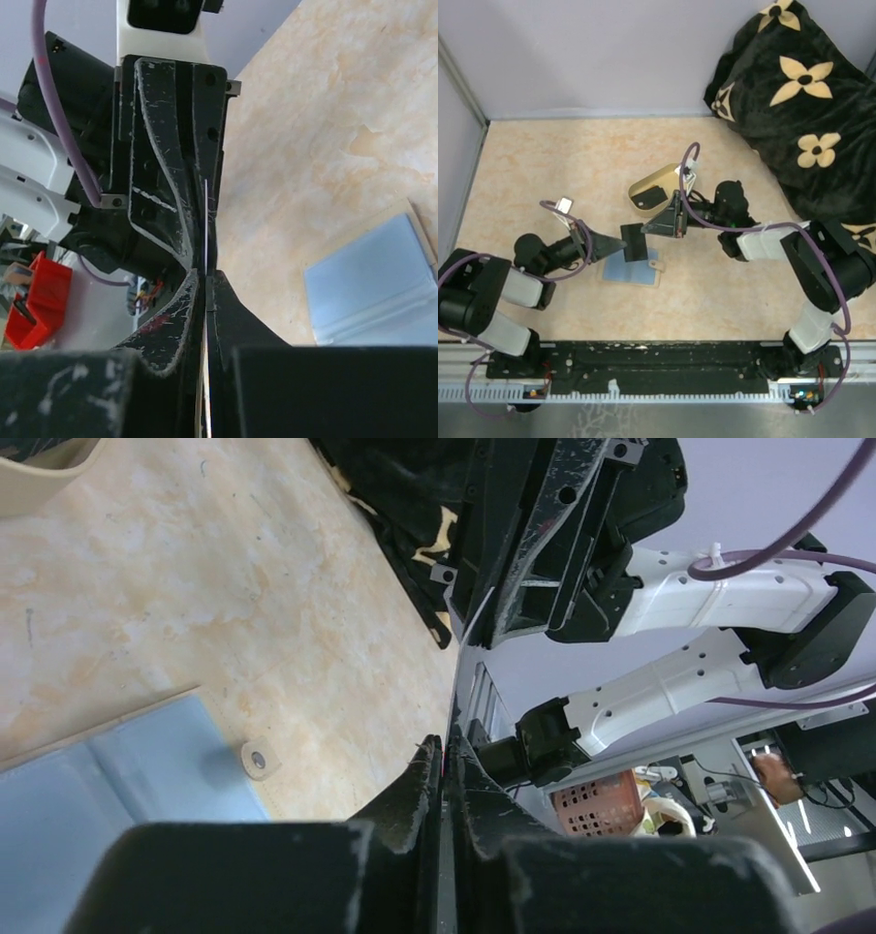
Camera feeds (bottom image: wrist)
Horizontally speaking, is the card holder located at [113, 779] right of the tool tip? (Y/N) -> N.
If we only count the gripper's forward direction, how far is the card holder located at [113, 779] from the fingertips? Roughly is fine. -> 1 centimetre.
